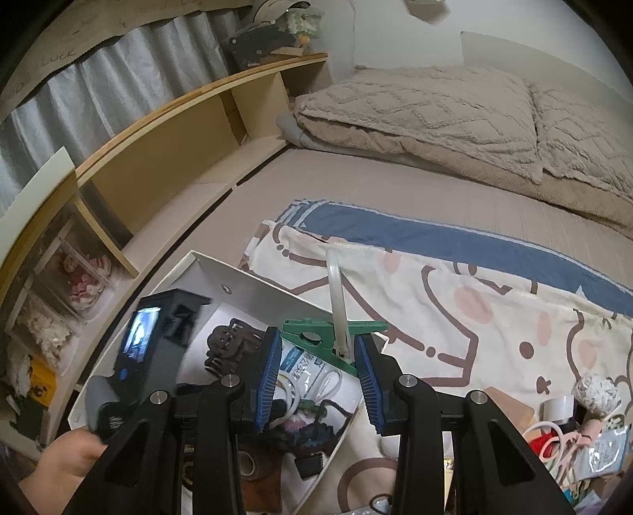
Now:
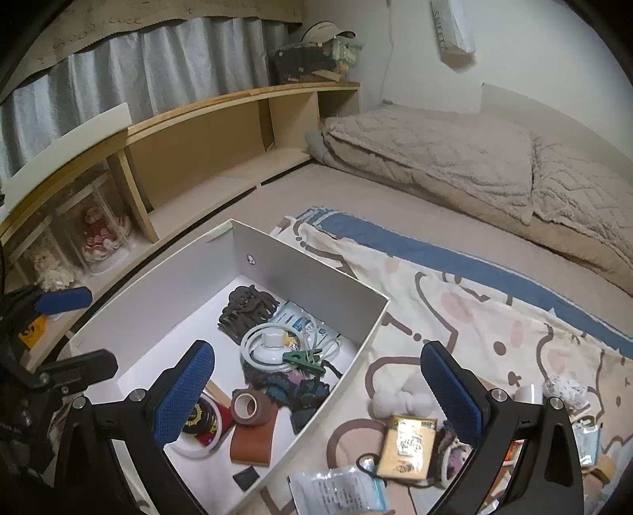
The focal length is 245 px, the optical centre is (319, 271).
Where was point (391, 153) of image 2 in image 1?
[373, 123]
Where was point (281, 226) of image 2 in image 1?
[259, 235]
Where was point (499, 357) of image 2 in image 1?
[525, 361]
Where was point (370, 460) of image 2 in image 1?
[384, 500]
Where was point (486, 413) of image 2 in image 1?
on the gripper
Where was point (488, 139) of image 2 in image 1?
[479, 91]
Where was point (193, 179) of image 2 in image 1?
[169, 192]
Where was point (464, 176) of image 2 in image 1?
[460, 137]
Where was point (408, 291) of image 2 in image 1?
[414, 293]
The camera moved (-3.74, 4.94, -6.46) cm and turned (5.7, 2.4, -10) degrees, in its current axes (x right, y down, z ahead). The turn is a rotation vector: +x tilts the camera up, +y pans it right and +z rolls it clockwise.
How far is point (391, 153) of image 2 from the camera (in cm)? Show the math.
In image 1: (373, 123)
Lens distortion: too large to triangulate
Estimated depth ~ 63.5 cm
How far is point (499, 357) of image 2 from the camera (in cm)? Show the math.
In image 1: (525, 361)
Lens distortion: too large to triangulate
Estimated depth ~ 26.6 cm
